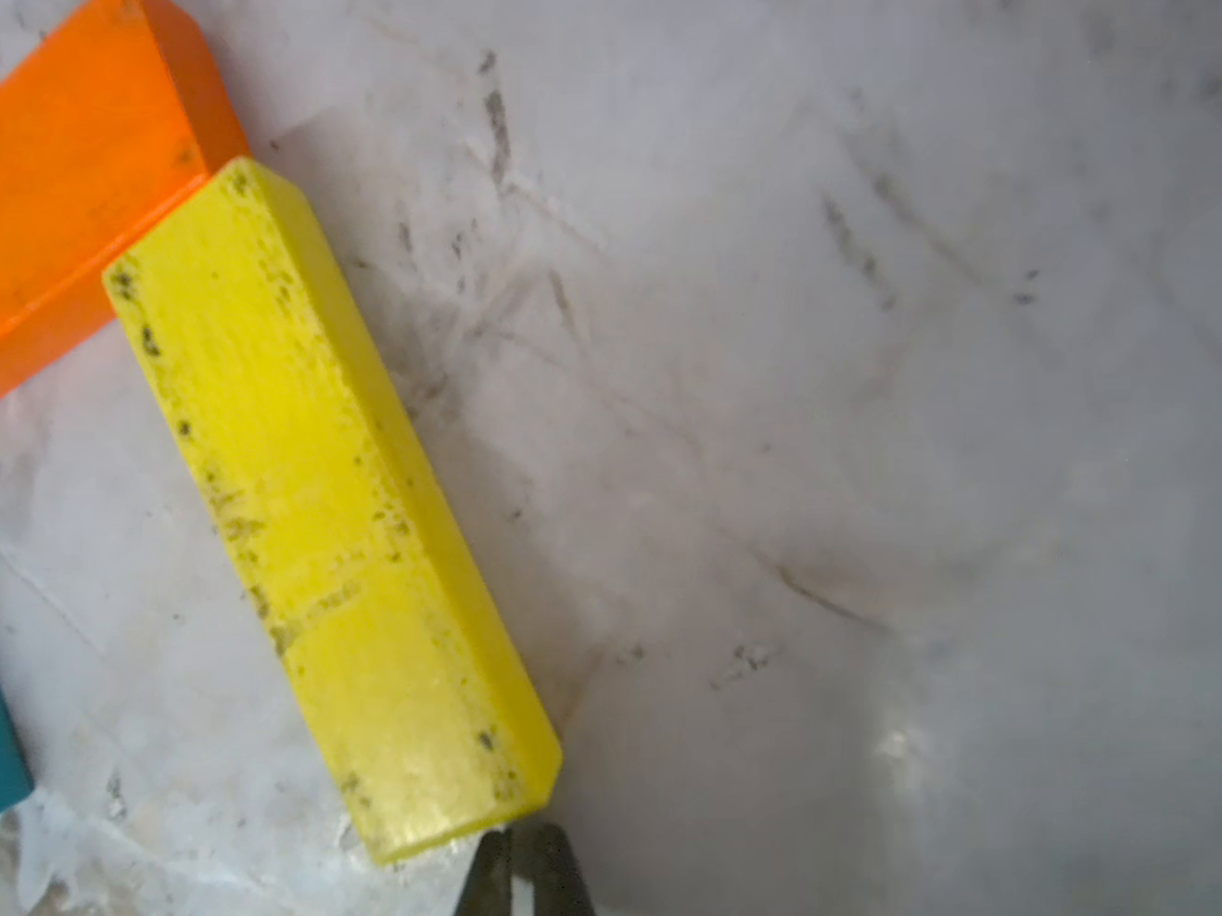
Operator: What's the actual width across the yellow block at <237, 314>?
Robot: 0.030 meters
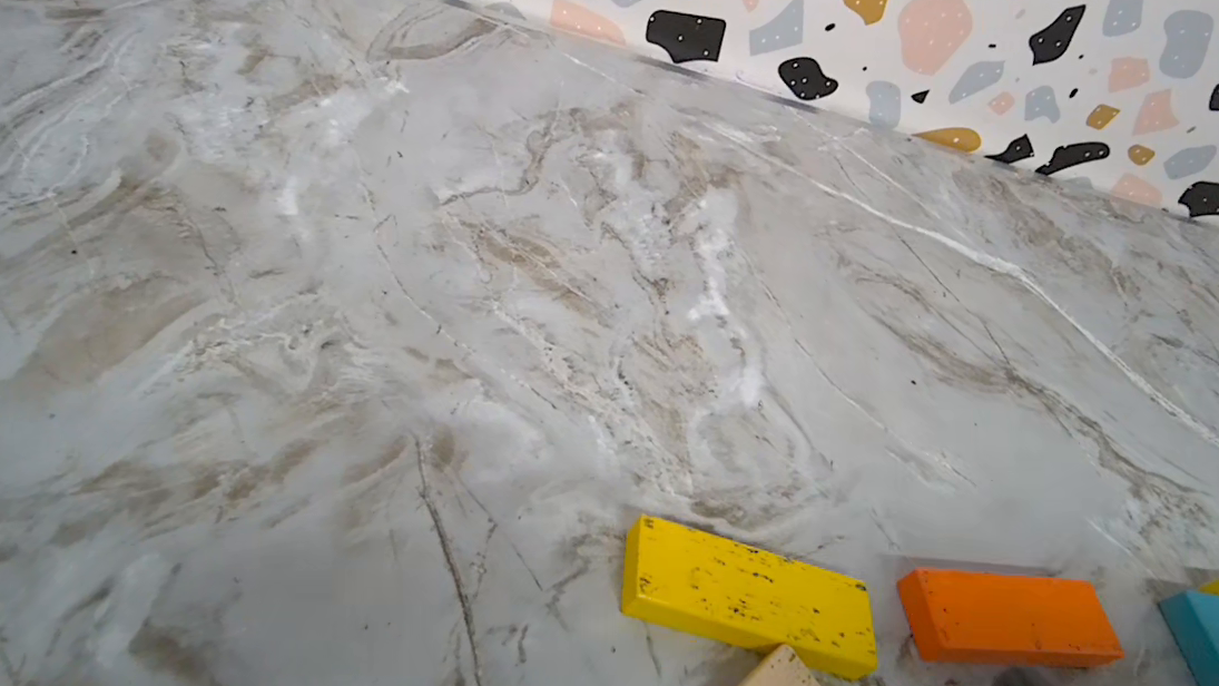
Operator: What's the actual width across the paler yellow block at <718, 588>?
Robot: 0.033 meters
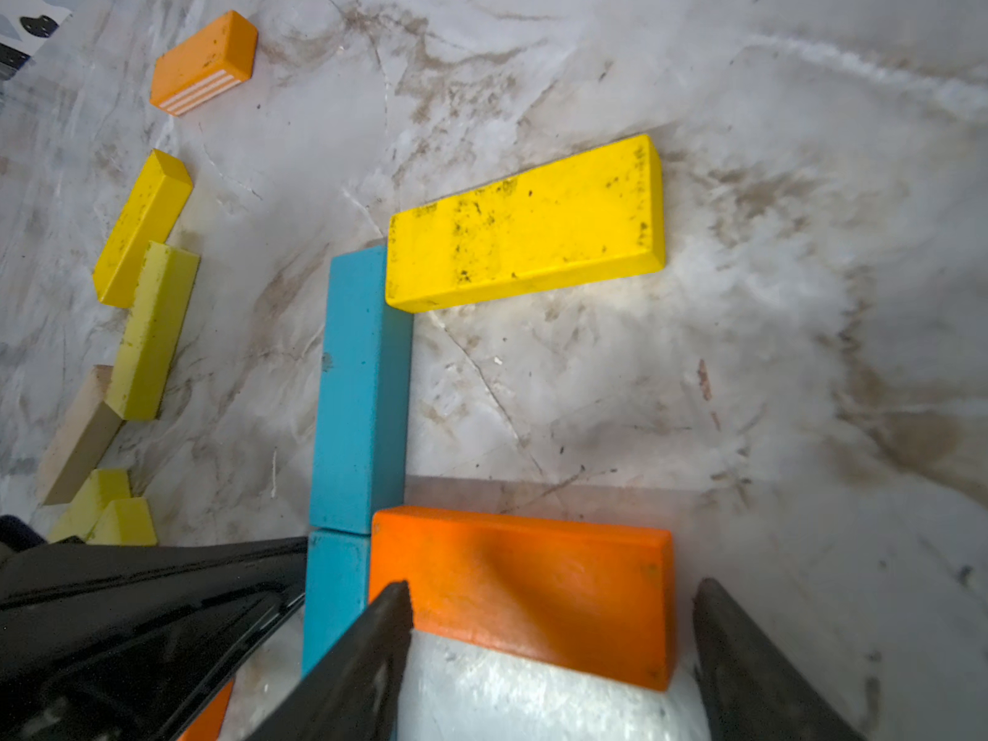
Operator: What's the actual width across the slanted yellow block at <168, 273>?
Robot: 0.028 meters
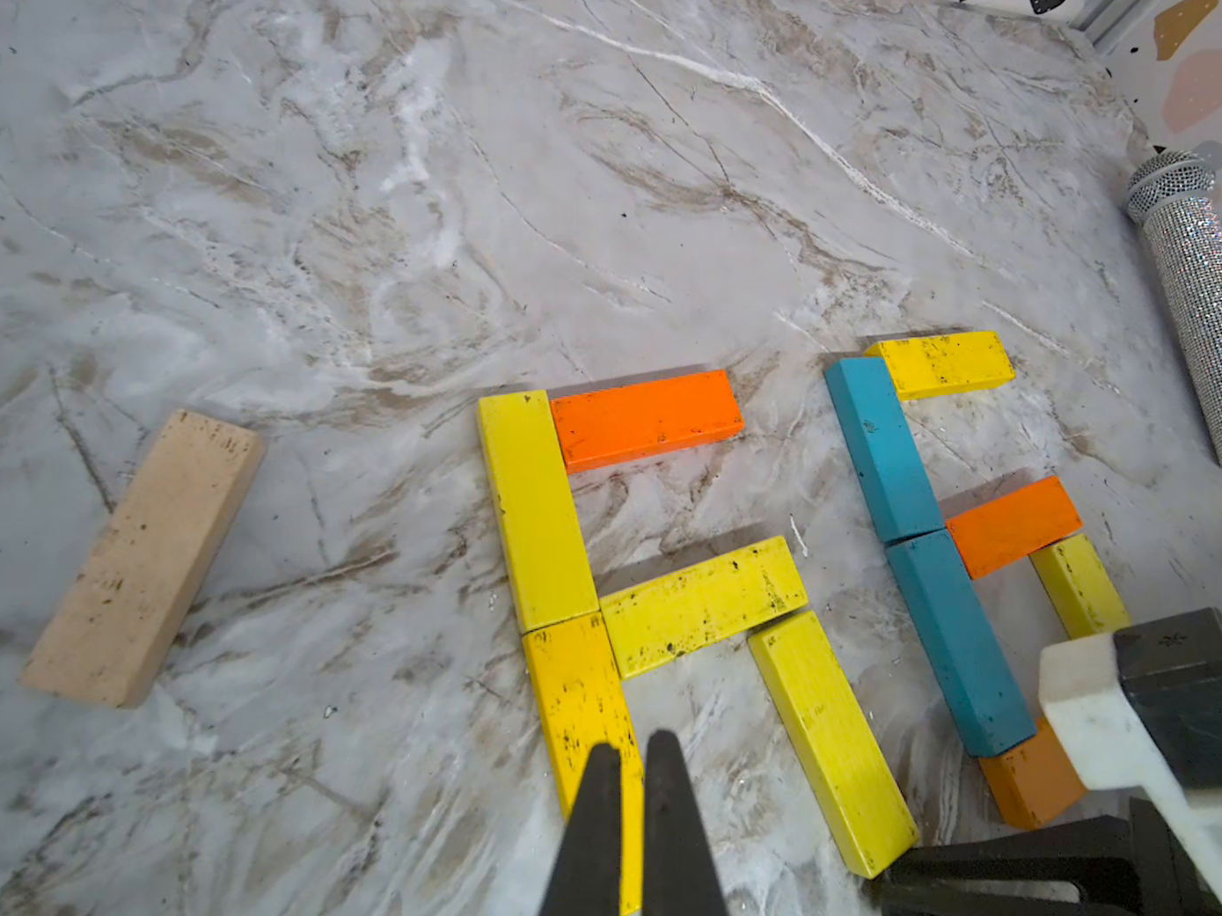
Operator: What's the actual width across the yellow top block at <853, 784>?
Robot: 0.032 meters
